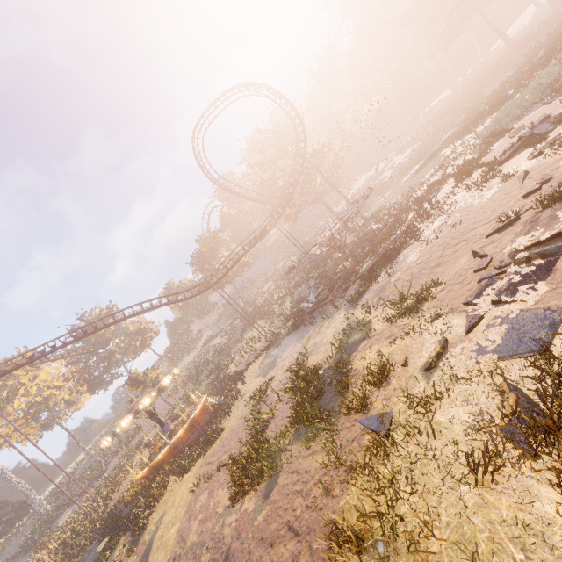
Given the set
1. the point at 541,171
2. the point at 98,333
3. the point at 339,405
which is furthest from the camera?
the point at 98,333

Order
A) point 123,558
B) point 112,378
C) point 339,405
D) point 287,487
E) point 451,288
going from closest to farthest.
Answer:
1. point 287,487
2. point 339,405
3. point 451,288
4. point 123,558
5. point 112,378

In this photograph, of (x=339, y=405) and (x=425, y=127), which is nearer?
(x=339, y=405)

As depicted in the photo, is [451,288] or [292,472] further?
[451,288]

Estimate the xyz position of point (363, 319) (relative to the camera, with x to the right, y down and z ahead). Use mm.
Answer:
(4033, 1856, 13656)

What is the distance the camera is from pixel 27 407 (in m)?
46.1

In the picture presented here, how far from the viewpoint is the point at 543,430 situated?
4176 millimetres

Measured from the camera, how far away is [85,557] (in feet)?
66.5

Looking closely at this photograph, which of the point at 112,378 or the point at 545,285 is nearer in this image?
the point at 545,285

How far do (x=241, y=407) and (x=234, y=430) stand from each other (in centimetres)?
239

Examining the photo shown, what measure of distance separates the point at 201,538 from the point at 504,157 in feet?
76.0

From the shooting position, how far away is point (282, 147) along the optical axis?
39500 millimetres

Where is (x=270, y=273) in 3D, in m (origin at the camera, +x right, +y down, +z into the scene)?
(-2.37, -1.61, 60.72)

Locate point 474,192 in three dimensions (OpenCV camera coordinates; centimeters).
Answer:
(1058, -482, 1536)

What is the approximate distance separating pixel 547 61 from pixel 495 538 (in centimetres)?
3315

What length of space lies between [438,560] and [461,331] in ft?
18.3

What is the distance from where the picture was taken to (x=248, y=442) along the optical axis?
40.0 feet

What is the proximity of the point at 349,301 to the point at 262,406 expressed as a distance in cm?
800

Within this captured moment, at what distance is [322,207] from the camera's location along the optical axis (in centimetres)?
7650

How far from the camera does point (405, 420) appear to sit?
6.71 metres

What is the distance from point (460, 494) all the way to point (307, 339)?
1509 centimetres

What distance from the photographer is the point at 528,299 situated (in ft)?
22.8

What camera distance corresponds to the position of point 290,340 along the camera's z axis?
23062 mm
